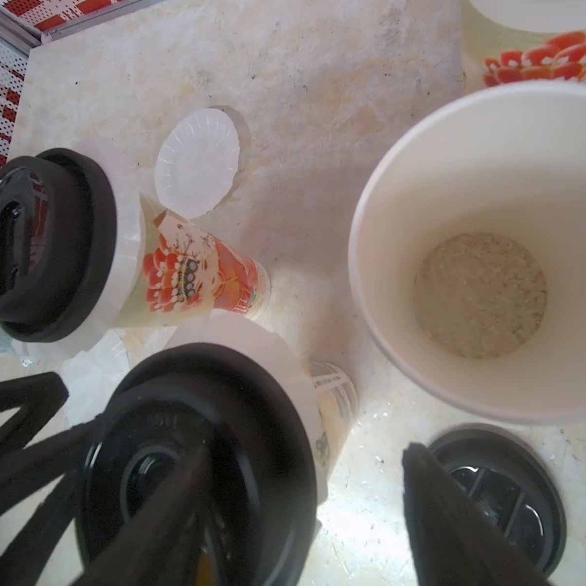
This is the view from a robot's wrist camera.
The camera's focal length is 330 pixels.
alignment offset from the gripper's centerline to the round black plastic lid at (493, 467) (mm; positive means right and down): [121, 102]
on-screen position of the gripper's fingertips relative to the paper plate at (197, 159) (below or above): below
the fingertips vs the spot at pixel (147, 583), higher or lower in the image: higher
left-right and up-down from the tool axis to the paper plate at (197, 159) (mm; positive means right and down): [-121, -44]
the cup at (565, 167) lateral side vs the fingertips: right
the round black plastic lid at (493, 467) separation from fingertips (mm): 177
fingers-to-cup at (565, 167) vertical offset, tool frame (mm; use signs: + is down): -73
